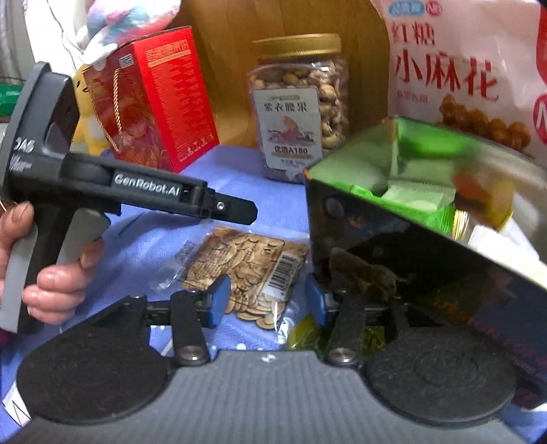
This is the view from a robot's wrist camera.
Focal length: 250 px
Need depth of the plush toy near (113, 30) from the camera. A rough figure will do.
About 20 centimeters.
Need depth of the dark metal tin near (392, 259) from the camera. A rough figure will do.
About 10 centimeters.
Need depth of the surface at (160, 22) from the camera. A rough figure will do.
About 24 centimeters.
